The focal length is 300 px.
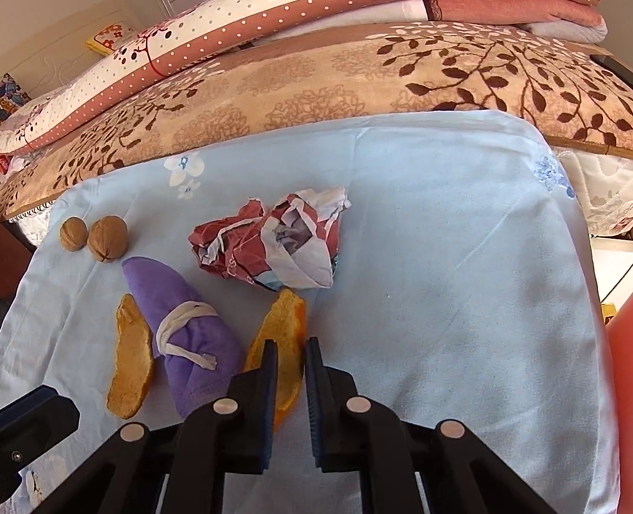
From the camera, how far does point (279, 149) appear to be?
0.215 m

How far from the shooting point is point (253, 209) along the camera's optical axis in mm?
171

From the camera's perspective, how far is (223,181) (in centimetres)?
22.3

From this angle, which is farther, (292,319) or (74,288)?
(74,288)

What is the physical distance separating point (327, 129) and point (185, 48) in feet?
1.406

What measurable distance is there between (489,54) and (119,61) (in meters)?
0.671

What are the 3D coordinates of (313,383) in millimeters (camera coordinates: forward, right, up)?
(93, -1, -41)

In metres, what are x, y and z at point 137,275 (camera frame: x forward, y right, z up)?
(0.142, -0.095, -0.009)

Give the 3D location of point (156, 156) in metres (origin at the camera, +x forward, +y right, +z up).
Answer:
(0.317, -0.191, 0.124)

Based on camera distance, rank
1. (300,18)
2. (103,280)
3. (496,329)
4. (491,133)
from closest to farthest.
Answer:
1. (496,329)
2. (491,133)
3. (103,280)
4. (300,18)

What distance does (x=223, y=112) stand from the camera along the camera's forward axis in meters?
0.308

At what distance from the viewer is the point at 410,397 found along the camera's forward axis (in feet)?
0.362

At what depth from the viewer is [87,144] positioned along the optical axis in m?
0.433

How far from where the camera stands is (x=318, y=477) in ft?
0.320

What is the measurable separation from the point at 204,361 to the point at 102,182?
0.928 ft

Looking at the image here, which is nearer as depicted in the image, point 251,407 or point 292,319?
point 251,407

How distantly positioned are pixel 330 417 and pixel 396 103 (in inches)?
10.50

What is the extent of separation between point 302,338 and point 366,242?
65 millimetres

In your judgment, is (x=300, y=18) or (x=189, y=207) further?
(x=300, y=18)

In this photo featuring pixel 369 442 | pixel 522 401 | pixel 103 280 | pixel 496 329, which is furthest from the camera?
pixel 103 280

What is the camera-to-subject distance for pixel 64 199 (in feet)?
0.958

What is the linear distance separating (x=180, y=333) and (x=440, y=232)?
13.8 cm

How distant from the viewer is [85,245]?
23.5cm
